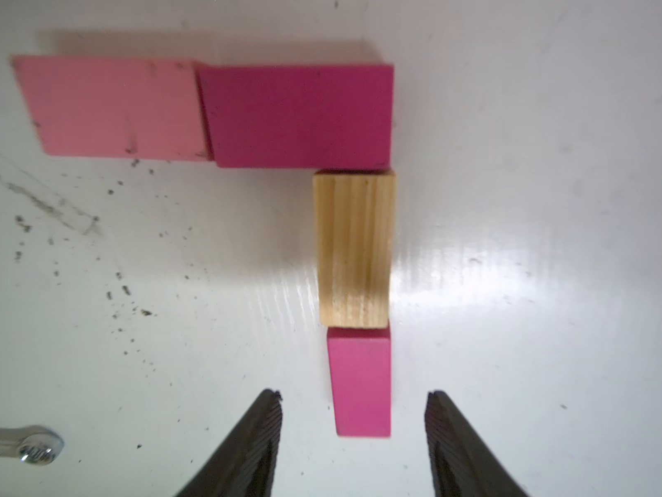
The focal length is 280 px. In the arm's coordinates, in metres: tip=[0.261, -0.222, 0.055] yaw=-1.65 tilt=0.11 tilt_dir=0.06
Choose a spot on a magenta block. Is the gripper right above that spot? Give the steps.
Magenta block: pixel (360, 363)
Spot straight below the gripper: (356, 346)
Error right in the image ≈ 0.002 m
Error up in the image ≈ -0.010 m
Image right, in the arm's axes = (cos(yaw), sin(yaw)) = (cos(-1.65), sin(-1.65)) = (-0.079, -0.997)
Image up, in the arm's axes = (-sin(yaw), cos(yaw)) = (0.997, -0.079)
Move = error right * image right + error up * image up = 0.002 * (-0.079, -0.997) + (-0.010) * (0.997, -0.079) = (-0.010, -0.001) m
Target = tip + move = (0.261, -0.222) + (-0.010, -0.001) = (0.251, -0.223) m
Distance to move = sqrt((-0.010)^2 + (-0.001)^2) = 0.010 m
Lined up (within 0.02 m)? 0.010 < 0.02, so yes
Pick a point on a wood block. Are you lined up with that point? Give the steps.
Wood block: pixel (354, 199)
Spot straight below the gripper: (356, 346)
Error right in the image ≈ 0.000 m
Error up in the image ≈ 0.061 m
Image right, in the arm's axes = (cos(yaw), sin(yaw)) = (cos(-1.65), sin(-1.65)) = (-0.079, -0.997)
Image up, in the arm's axes = (-sin(yaw), cos(yaw)) = (0.997, -0.079)
Move = error right * image right + error up * image up = 0.000 * (-0.079, -0.997) + 0.061 * (0.997, -0.079) = (0.061, -0.005) m
Target = tip + move = (0.261, -0.222) + (0.061, -0.005) = (0.322, -0.227) m
Distance to move = sqrt(0.061^2 + (-0.005)^2) = 0.061 m
Lined up (within 0.02 m)? 0.061 >= 0.02, so no
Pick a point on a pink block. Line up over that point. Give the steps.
Pink block: pixel (109, 107)
Spot straight below the gripper: (356, 346)
Error right in the image ≈ -0.079 m
Error up in the image ≈ 0.089 m
Image right, in the arm's axes = (cos(yaw), sin(yaw)) = (cos(-1.65), sin(-1.65)) = (-0.079, -0.997)
Image up, in the arm's axes = (-sin(yaw), cos(yaw)) = (0.997, -0.079)
Move = error right * image right + error up * image up = -0.079 * (-0.079, -0.997) + 0.089 * (0.997, -0.079) = (0.095, 0.072) m
Target = tip + move = (0.261, -0.222) + (0.095, 0.072) = (0.356, -0.150) m
Distance to move = sqrt(0.095^2 + 0.072^2) = 0.119 m
Lined up before moving (within 0.02 m)? 0.119 >= 0.02, so no
